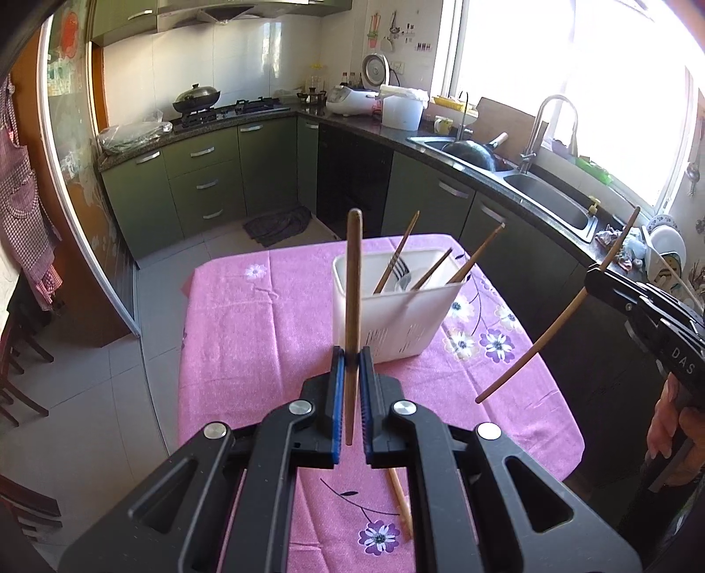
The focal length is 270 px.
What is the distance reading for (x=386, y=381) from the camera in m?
0.096

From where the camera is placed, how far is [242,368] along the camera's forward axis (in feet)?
1.173

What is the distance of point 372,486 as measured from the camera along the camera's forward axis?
26.0 centimetres

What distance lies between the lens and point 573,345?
63.6 centimetres

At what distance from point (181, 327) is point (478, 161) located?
1585mm

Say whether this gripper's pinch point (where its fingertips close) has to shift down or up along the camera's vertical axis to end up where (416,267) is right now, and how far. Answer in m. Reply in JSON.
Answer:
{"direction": "up", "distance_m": 0.061}

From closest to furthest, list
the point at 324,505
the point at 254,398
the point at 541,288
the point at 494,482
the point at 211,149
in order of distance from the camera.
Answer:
1. the point at 494,482
2. the point at 324,505
3. the point at 254,398
4. the point at 541,288
5. the point at 211,149

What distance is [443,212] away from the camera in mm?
936

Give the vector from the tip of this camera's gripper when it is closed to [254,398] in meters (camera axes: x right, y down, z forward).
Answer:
(-0.129, 0.113, 0.197)

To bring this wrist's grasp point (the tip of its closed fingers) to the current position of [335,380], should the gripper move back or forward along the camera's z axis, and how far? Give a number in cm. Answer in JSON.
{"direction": "back", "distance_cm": 3.5}

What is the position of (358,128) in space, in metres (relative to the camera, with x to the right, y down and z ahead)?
(0.039, -0.738, 1.096)

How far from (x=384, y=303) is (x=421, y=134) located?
1184 mm

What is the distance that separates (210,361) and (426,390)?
320 mm

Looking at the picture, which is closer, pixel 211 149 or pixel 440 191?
pixel 440 191

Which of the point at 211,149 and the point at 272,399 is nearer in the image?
the point at 272,399

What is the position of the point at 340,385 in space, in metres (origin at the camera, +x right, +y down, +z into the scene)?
(-0.004, 0.035, 0.096)

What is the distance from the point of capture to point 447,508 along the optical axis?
4.1 cm

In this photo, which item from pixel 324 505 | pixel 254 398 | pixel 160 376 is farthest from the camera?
pixel 160 376

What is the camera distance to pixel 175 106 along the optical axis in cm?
112.1

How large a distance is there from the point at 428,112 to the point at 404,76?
1.118ft

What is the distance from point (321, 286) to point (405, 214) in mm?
767

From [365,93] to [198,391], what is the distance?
1537mm

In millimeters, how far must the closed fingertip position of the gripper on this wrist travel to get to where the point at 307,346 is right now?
276

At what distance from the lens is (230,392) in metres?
0.328

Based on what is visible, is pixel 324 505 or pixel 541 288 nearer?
pixel 324 505

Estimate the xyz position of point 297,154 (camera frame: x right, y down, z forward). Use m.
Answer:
(-0.364, -0.925, 1.687)

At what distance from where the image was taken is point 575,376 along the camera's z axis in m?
0.644
